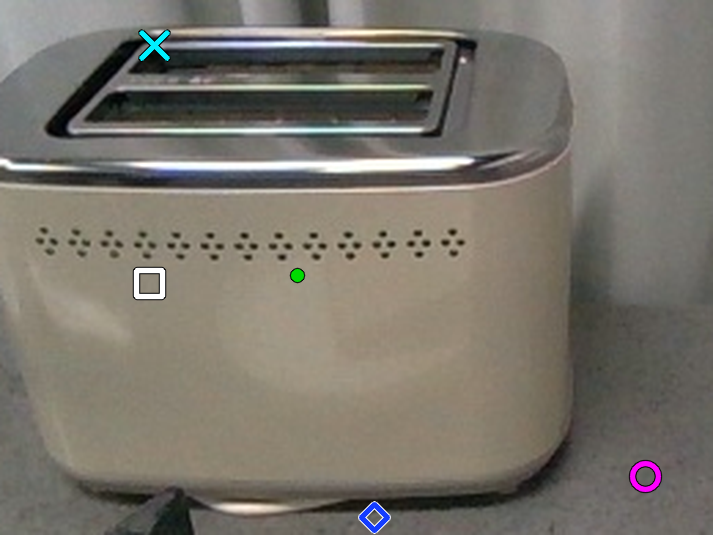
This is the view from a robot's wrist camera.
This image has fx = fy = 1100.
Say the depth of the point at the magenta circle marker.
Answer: 513 mm
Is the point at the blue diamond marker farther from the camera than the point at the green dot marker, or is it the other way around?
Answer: the point at the blue diamond marker
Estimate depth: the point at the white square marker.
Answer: 456 mm
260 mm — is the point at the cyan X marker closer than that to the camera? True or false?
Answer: false
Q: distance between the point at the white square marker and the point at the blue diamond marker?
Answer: 153 mm
